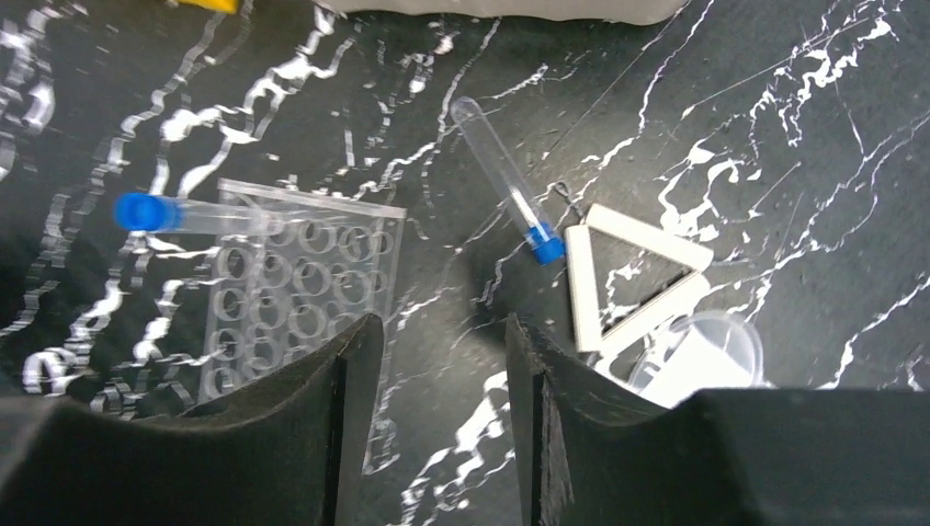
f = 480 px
Input: A list of the two items meant to run from left to right was accidentally written right to left. Which item heads that mistaken list, the small blue-capped tube at pixel (x=486, y=145) or the blue cap at pixel (x=146, y=213)?
Output: the small blue-capped tube
Input: Would a coin placed midway between the blue cap at pixel (x=146, y=213) and the small blue-capped tube at pixel (x=486, y=145) be on the right of the small blue-capped tube at pixel (x=486, y=145) in the photo?
Output: no
